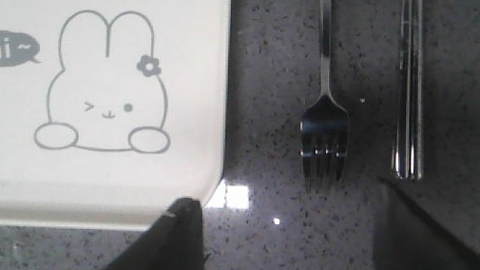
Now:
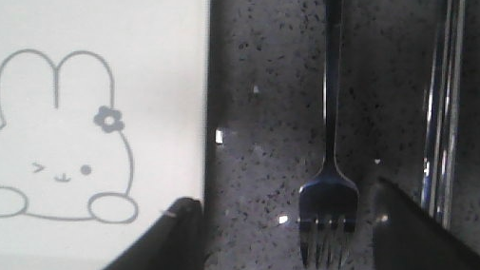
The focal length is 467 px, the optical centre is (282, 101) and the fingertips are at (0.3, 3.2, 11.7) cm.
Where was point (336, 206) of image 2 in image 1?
[331, 135]
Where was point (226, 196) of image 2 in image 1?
[241, 130]
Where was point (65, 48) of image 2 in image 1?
[116, 9]
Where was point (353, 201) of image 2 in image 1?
[344, 129]
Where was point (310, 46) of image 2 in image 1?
[307, 8]
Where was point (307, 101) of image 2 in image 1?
[305, 52]
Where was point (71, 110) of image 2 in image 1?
[119, 59]
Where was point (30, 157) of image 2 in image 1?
[83, 97]
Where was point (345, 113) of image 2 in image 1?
[336, 61]
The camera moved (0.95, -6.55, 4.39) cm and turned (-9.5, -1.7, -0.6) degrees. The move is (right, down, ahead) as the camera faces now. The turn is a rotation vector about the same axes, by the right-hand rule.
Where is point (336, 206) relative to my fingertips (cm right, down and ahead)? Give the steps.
Match in image 1: (331, 135)
Lens distortion: small
Corrected for the turn = (331, 135) rotated by (9.5, 1.7, 0.6) degrees = (345, 58)
Disparity in y = 58 − 206 = -148 px
Pixels from centre = 58 − 101 = -43 px
Depth = (focal length × move down − pixels from centre × move ahead) / disparity = (467 × (-6.55) − (-43) × 4.39) / (-148) = (-3058.85 − (-188.77)) / (-148) = -2870.08 / (-148) = 19.4 cm
Right of the camera = (x − centre x) × depth / focal length = (336 − 282) × 19.4 / 467 = 2.2 cm
Down from the camera = (y − centre y) × depth / focal length = (206 − 101) × 19.4 / 467 = 4.4 cm
Offset = (right, down, depth) − fingertips = (2.2, 4.4, 19.4) − (0.3, 3.2, 11.7) = (1.9, 1.2, 7.7) cm
Would closing now pinch that exact spot? no
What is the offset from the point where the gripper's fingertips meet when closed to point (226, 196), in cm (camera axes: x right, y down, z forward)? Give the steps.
Match in image 1: (241, 130)
Lens distortion: small
Corrected for the turn = (241, 130) rotated by (9.5, 1.7, 0.6) degrees = (255, 52)
Disparity in y = 52 − 196 = -144 px
Pixels from centre = 52 − 101 = -49 px
Depth = (focal length × move down − pixels from centre × move ahead) / disparity = (467 × (-6.55) − (-49) × 4.39) / (-144) = (-3058.85 − (-215.11)) / (-144) = -2843.74 / (-144) = 19.7 cm
Right of the camera = (x − centre x) × depth / focal length = (226 − 282) × 19.7 / 467 = -2.4 cm
Down from the camera = (y − centre y) × depth / focal length = (196 − 101) × 19.7 / 467 = 4.0 cm
Offset = (right, down, depth) − fingertips = (-2.4, 4.0, 19.7) − (0.3, 3.2, 11.7) = (-2.7, 0.8, 8.0) cm
Would closing now pinch that exact spot? no
